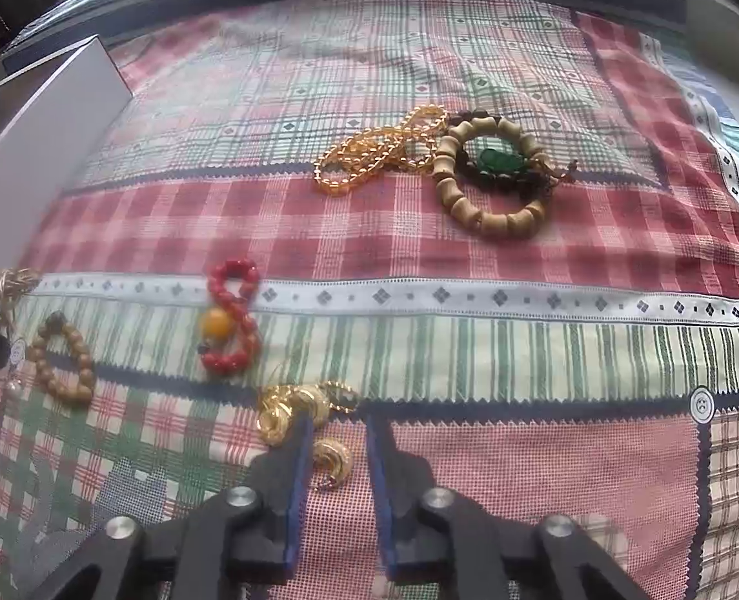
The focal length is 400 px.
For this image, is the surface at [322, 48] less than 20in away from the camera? Yes.
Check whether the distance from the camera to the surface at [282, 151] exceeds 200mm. Yes.
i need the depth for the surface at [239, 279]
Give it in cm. 23.2
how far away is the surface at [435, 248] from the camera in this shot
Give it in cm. 22.9
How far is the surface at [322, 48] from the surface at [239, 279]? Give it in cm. 26.8
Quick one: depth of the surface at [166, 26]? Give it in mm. 416
